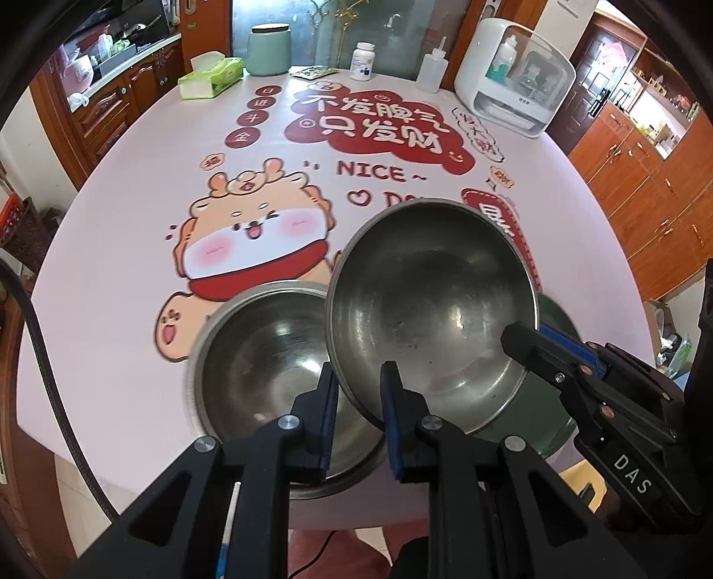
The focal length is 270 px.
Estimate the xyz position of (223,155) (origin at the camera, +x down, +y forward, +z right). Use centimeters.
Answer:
(-21.0, 31.8, -18.7)

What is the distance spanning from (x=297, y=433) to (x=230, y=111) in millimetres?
535

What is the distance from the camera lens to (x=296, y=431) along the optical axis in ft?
0.246

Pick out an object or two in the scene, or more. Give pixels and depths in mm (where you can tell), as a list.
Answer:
- pill bottle (363,60)
- green canister (268,49)
- white storage box (513,76)
- tissue box (210,80)
- round table (134,250): 238 mm
- squeeze bottle (435,69)

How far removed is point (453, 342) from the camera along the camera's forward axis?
0.472ft

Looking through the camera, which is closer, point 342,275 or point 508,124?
point 342,275

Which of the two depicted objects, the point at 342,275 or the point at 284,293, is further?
the point at 284,293

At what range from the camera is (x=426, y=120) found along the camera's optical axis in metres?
0.443

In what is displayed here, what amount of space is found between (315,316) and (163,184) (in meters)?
0.299

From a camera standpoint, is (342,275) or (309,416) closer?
(309,416)

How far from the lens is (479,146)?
0.439 metres

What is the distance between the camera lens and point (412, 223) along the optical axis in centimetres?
12.6

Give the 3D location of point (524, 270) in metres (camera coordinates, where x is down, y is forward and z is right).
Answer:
(-0.017, 0.125, 0.090)

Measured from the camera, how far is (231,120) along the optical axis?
360 mm

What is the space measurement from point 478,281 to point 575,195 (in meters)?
0.619

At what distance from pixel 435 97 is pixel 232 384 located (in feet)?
2.383

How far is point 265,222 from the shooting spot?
278 mm

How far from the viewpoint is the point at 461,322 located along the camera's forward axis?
14.5 centimetres
